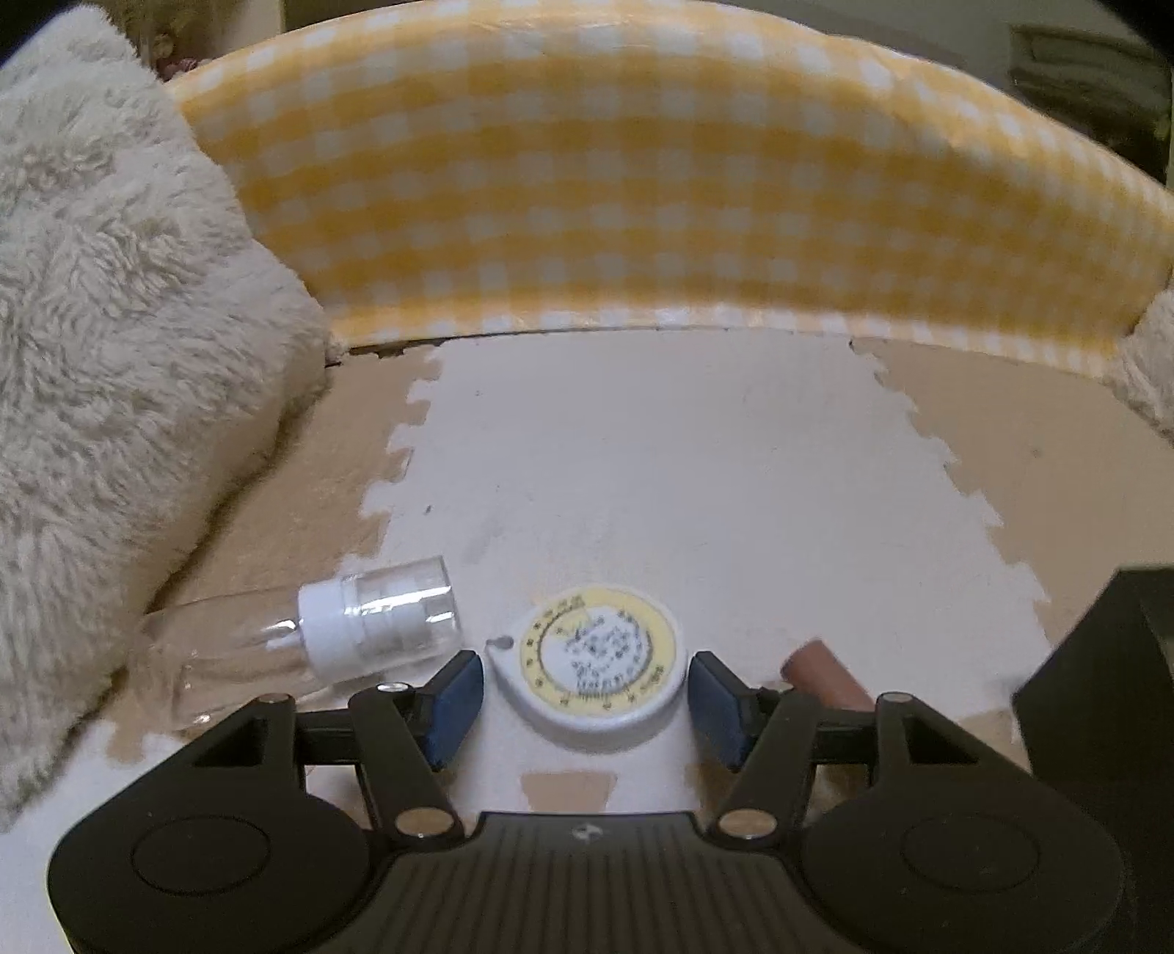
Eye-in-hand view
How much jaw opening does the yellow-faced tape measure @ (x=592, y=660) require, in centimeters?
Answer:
Around 4.7 centimeters.
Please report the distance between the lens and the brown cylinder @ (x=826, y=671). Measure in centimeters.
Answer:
Around 13.7 centimeters.
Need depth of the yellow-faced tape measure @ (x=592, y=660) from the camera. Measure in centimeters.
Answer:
Around 14.9 centimeters.
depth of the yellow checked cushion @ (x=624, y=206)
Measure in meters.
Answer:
Around 0.281 meters.
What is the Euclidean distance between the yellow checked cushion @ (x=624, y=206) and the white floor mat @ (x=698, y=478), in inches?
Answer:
Around 7.0 inches.
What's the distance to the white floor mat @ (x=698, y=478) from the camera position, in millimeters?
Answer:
Around 233 millimeters.
